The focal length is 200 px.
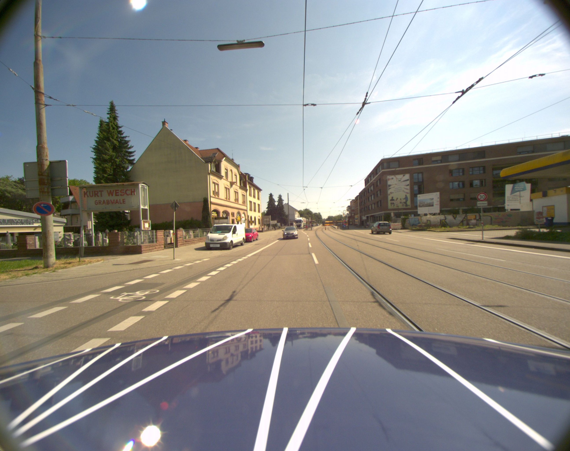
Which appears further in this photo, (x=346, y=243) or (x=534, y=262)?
(x=346, y=243)

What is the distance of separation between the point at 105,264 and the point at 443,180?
6036 centimetres

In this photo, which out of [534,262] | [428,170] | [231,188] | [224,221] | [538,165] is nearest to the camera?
[534,262]

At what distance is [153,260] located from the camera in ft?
35.9

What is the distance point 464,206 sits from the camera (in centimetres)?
4590

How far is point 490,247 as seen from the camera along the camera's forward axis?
1161cm

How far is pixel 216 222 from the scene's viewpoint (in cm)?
2775

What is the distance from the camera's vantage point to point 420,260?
8228 mm

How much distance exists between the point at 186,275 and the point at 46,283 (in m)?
4.41

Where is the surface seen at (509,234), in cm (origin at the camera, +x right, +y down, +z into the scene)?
(1902, 60, 1707)

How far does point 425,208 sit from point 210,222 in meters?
32.0

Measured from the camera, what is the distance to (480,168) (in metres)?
45.1

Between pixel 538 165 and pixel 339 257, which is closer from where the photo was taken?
pixel 339 257

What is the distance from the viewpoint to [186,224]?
2649 cm

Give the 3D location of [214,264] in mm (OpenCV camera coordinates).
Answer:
(-3385, 1721, 9402)

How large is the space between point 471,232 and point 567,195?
7605 mm

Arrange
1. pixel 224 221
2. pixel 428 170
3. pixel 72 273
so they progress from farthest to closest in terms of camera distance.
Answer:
pixel 428 170, pixel 224 221, pixel 72 273

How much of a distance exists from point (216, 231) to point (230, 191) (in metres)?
19.3

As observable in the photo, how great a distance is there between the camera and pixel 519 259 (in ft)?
25.7

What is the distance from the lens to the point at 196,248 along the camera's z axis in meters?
15.9

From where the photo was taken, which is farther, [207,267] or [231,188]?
[231,188]

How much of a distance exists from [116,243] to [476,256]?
18.3 m

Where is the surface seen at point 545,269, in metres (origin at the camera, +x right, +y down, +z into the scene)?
(7.93, 1.27, 6.11)
